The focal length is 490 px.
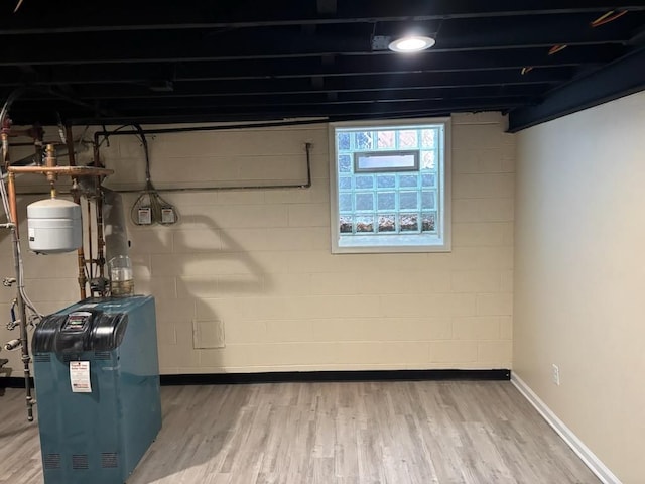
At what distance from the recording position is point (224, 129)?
3.88 meters

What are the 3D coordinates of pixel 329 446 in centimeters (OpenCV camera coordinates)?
(4, 126, 304)

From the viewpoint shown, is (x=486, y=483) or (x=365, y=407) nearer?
(x=486, y=483)

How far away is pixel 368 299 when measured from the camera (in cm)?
399

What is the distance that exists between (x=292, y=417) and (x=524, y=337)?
1.81m

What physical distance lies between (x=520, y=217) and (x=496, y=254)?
0.36 meters

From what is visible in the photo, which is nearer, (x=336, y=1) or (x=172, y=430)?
(x=336, y=1)

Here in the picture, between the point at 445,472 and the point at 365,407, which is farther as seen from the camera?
the point at 365,407

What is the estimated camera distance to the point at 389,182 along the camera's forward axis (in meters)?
4.04

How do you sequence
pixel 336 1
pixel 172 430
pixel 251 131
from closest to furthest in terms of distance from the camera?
pixel 336 1 < pixel 172 430 < pixel 251 131

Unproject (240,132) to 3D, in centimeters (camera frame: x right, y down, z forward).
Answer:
(-65, -87, 390)

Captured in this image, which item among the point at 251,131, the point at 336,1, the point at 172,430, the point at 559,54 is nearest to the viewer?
the point at 336,1

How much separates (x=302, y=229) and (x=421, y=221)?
989mm

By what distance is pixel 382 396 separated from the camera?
3750 millimetres

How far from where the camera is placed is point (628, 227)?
90.6 inches

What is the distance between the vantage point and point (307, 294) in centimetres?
399

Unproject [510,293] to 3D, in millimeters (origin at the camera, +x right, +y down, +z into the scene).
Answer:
(1499, 414, 3924)

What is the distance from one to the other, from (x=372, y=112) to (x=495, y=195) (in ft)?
3.84

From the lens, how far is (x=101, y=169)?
3.05 m

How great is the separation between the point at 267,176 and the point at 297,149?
1.06 ft

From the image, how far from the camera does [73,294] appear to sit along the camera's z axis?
3.99m

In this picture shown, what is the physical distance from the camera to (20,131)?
3373mm

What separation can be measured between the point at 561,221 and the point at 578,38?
1285mm
